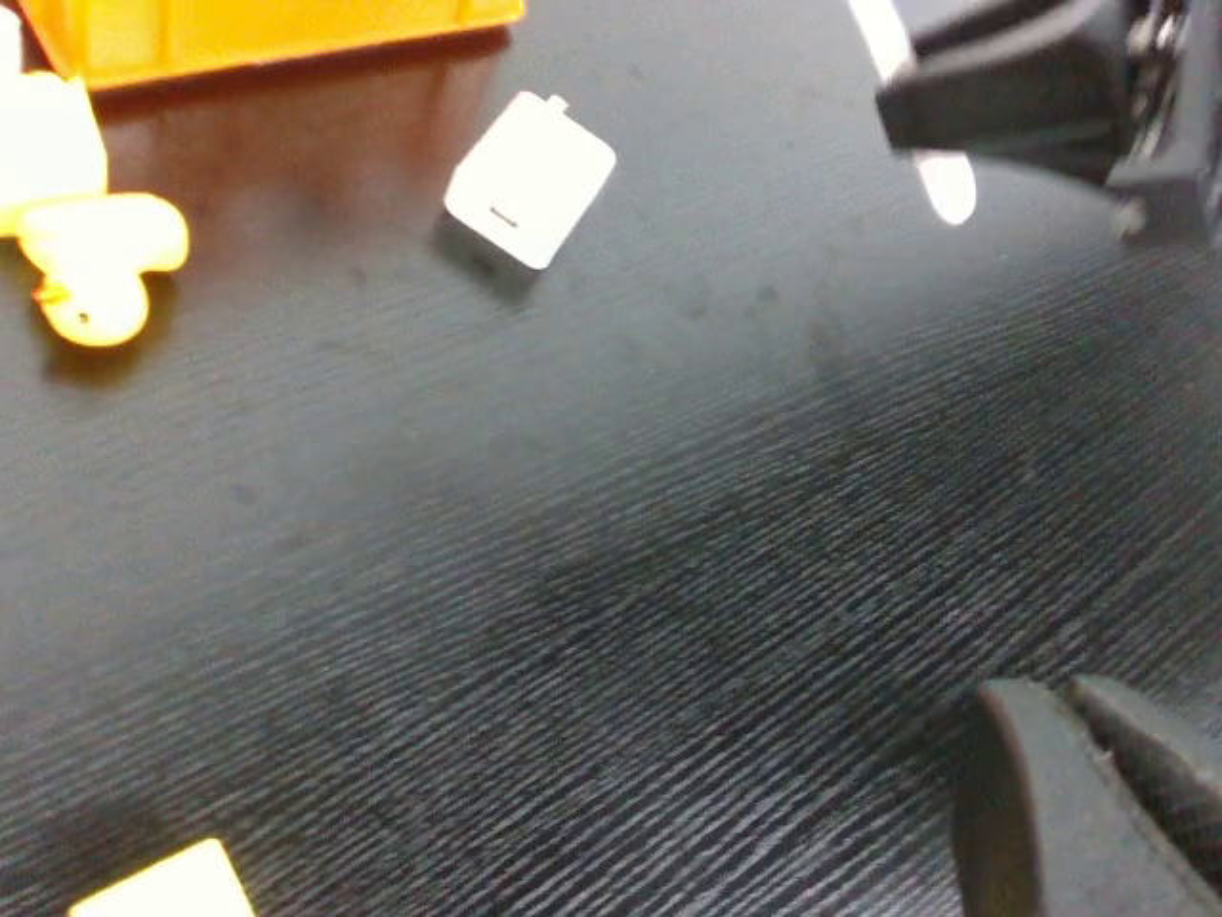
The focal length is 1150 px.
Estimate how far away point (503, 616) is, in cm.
39.0
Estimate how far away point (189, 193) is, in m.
0.42
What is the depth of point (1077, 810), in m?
0.09
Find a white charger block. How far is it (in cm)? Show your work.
Location: (531, 176)
Edge pixels: (487, 238), (570, 119)
Span in pixels = √((570 − 487)² + (238 − 119)²) = 145 px
Physical span ≈ 5.9 cm
Depth = focal length × physical span ÷ span in pixels = 1150 × 5.9 ÷ 145 = 46.8 cm
